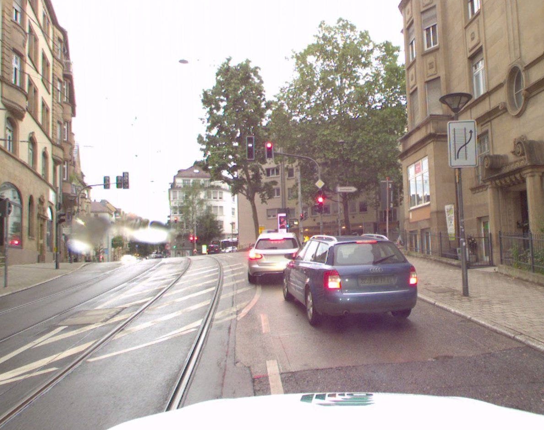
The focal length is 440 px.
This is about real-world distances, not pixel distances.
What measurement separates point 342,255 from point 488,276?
660 cm

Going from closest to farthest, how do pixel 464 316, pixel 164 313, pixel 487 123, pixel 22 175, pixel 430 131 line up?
pixel 464 316
pixel 164 313
pixel 487 123
pixel 430 131
pixel 22 175

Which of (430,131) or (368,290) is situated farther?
(430,131)

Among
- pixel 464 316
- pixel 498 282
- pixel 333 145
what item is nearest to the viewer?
pixel 464 316

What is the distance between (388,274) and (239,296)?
4835mm

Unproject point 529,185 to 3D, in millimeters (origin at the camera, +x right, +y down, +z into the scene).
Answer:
(7798, -892, 12467)

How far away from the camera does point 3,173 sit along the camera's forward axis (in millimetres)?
24129

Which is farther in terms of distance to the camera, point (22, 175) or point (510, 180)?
point (22, 175)

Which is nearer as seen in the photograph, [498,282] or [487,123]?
[498,282]

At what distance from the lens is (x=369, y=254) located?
24.3 ft

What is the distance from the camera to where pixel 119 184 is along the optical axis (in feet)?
117

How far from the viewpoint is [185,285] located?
13.5 m

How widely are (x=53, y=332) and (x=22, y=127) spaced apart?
75.8ft

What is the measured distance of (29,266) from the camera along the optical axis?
24938mm

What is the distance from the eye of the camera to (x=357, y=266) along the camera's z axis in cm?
659

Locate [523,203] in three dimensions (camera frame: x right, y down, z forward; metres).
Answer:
(8.74, -0.39, 14.32)

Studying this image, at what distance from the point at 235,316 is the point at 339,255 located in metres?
2.16

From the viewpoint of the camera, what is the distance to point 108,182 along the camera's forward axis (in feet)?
116

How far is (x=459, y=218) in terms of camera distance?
18.2m

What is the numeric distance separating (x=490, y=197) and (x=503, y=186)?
1.97 feet

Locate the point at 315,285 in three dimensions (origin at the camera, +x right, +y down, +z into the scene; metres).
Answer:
(0.74, 1.12, 7.06)

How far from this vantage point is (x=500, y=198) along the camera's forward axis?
14.8 metres

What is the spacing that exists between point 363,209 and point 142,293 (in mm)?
54089
